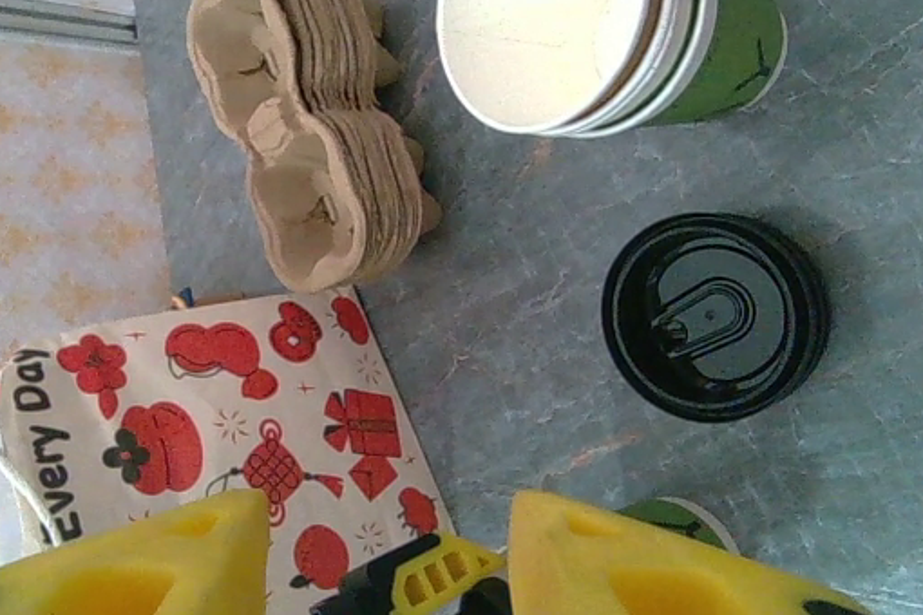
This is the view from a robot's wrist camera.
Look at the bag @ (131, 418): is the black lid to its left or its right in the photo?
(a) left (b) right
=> (b)
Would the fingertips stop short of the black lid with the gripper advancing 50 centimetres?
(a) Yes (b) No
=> (b)
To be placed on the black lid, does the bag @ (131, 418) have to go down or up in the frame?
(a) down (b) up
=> (b)
